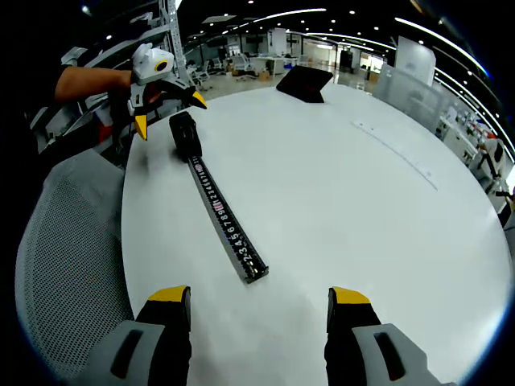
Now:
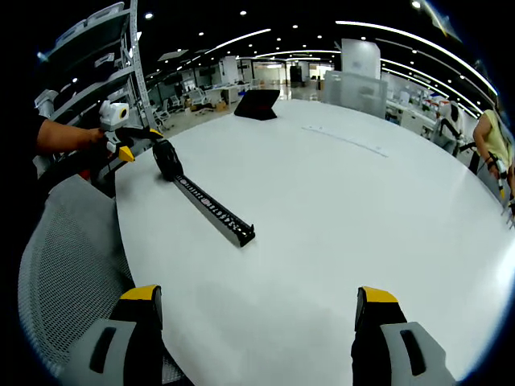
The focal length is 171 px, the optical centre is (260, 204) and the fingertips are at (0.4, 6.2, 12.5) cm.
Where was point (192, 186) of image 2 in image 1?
[205, 175]
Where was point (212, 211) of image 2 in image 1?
[216, 208]
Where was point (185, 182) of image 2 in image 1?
[199, 169]
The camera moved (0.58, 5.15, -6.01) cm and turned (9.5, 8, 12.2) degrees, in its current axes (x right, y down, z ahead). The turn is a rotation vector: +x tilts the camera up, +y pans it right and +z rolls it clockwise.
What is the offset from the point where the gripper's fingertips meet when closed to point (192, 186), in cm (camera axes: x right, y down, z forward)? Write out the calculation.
In image 1: (205, 175)
Lens distortion: small
With the camera's turn undone = (205, 175) rotated by (-9.5, -8, -12.2) degrees = (176, 218)
Shift in y = 218 - 186 = 32 px
Pixels from centre = 218 - 204 = 14 px
Depth = (focal length × move down - pixels from centre × move ahead) / shift = (171 × 5.15 - 14 × (-6.01)) / 32 = (880.65 - (-84.14)) / 32 = 964.79 / 32 = 30.1 cm
Right of the camera ≈ -12.7 cm
Down from the camera ≈ -3.2 cm
From the fingertips = (right, down, depth) - fingertips = (-12.7, -3.2, 30.1) - (0.4, 6.2, 12.5) = (-13.1, -9.4, 17.6) cm
Between the fingers? no
